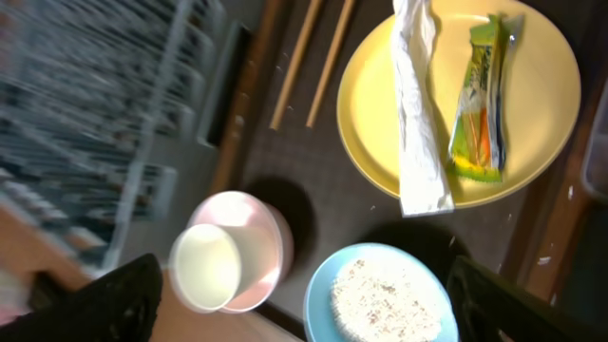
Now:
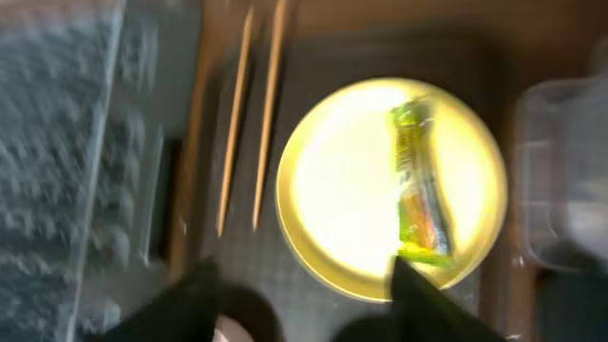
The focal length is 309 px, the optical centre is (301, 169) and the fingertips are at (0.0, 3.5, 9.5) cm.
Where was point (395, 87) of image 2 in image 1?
[483, 1]
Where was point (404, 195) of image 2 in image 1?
[465, 111]
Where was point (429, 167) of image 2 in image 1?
[498, 86]
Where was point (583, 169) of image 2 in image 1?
out of view
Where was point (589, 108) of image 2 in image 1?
out of view
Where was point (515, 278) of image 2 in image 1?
[560, 205]
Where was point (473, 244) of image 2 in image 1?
[525, 166]
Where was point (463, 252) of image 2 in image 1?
[513, 172]
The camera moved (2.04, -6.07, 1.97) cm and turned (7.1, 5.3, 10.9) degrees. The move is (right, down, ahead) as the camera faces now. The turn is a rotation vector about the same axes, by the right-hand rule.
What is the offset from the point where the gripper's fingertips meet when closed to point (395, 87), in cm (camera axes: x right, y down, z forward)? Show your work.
In image 1: (483, 1)
Lens distortion: small
With the camera's turn undone = (483, 1) rotated by (-7.1, -5.3, -10.9) degrees = (410, 28)
Parallax in y = 28 - 87 = -59 px
Pixels from centre = 28 - 169 = -141 px
Depth = (focal length · move down - pixels from centre · move ahead) / parallax = (309 · (-6.07) - (-141) · 1.97) / (-59) = (-1875.63 - (-277.77)) / (-59) = -1597.86 / (-59) = 27.1 cm
Right of the camera = (x - centre x) · depth / focal length = (395 - 301) · 27.1 / 309 = 8.2 cm
Down from the camera = (y - centre y) · depth / focal length = (87 - 169) · 27.1 / 309 = -7.2 cm
From the fingertips = (right, down, depth) - fingertips = (8.2, -7.2, 27.1) - (0.0, 3.5, 9.5) = (8.2, -10.7, 17.6) cm
If I closed now, would that point be between the fingertips? no
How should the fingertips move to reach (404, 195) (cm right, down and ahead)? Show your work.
In image 1: (465, 111)
Lens distortion: small
With the camera's turn undone = (465, 111) rotated by (-7.1, -5.3, -10.9) degrees = (418, 126)
Parallax in y = 126 - 195 = -69 px
Pixels from centre = 126 - 169 = -43 px
Depth = (focal length · move down - pixels from centre · move ahead) / parallax = (309 · (-6.07) - (-43) · 1.97) / (-69) = (-1875.63 - (-84.71)) / (-69) = -1790.92 / (-69) = 26.0 cm
Right of the camera = (x - centre x) · depth / focal length = (404 - 301) · 26.0 / 309 = 8.7 cm
Down from the camera = (y - centre y) · depth / focal length = (195 - 169) · 26.0 / 309 = 2.2 cm
From the fingertips = (right, down, depth) - fingertips = (8.7, 2.2, 26.0) - (0.0, 3.5, 9.5) = (8.7, -1.3, 16.5) cm
If I closed now, would that point be between the fingertips? no
